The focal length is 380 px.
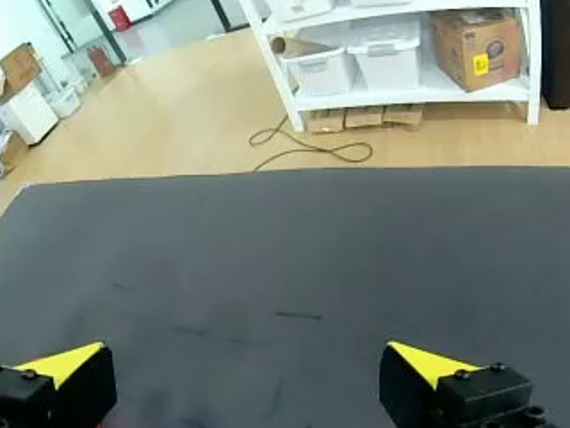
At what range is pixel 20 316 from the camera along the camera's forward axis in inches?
17.13

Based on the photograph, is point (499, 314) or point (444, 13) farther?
point (444, 13)

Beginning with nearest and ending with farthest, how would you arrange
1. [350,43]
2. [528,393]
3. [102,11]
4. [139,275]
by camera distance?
1. [528,393]
2. [139,275]
3. [350,43]
4. [102,11]

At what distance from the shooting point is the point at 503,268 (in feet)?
0.91

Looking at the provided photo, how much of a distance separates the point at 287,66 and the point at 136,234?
1293 mm

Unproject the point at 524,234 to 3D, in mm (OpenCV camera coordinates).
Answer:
(216, 18, 289)

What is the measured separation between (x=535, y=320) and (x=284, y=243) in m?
0.25

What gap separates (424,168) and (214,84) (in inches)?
96.28

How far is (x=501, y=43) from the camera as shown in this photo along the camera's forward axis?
1.17 m

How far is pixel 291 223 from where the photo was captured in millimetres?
392

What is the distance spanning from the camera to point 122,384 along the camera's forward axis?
12.43 inches

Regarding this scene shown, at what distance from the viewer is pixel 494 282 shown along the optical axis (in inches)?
10.74

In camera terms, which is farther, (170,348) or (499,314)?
(170,348)

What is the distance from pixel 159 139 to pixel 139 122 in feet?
1.61

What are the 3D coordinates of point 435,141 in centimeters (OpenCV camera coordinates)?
(61.5, -29.3, 143.2)

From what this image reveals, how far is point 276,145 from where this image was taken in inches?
69.98

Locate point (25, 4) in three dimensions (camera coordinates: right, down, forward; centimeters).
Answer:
(-327.5, -273.8, 343.0)

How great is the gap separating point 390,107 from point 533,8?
782 mm

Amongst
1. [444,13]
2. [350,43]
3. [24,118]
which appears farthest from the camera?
[24,118]

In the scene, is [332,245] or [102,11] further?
[102,11]

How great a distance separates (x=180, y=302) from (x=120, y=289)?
0.10 meters

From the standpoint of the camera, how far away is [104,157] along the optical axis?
2462 millimetres

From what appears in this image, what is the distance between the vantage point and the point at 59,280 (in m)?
0.46
